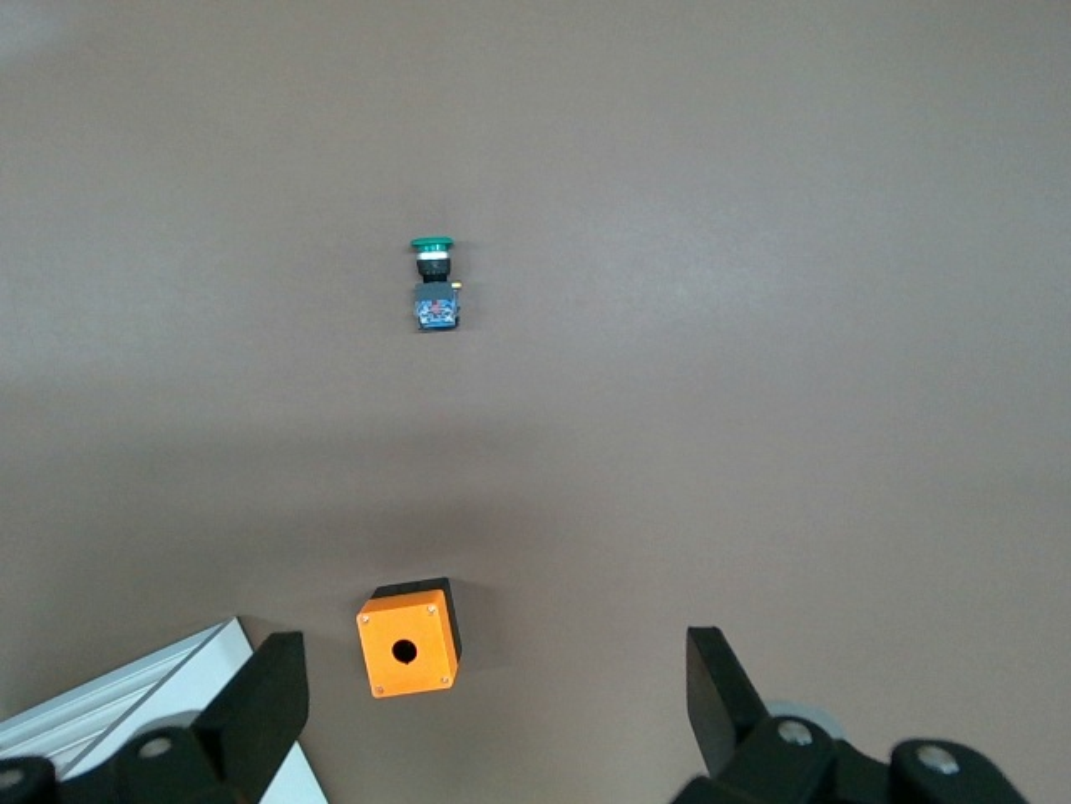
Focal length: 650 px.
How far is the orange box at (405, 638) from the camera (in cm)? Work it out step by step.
Physical span: about 8.3 cm
Endpoints: (361, 646), (456, 631)
Span in pixels = sqrt((456 - 361)^2 + (646 - 631)^2) = 96 px
Depth = focal length * physical span / span in pixels = 650 * 8.3 / 96 = 56.2 cm
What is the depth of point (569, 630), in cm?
62.3
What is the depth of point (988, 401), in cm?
58.6
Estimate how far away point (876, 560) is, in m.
0.606
